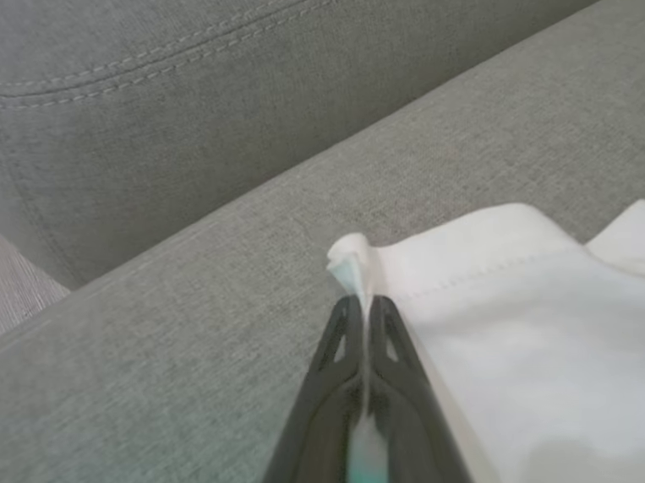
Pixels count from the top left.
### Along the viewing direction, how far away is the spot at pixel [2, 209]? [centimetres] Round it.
about 23 cm

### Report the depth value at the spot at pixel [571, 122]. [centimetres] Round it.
about 14 cm

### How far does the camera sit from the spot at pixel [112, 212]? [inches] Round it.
about 9 in

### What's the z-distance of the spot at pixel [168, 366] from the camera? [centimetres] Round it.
about 11 cm

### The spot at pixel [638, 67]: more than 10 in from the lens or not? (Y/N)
N

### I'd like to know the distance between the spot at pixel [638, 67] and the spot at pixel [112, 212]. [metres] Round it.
about 0.25 m

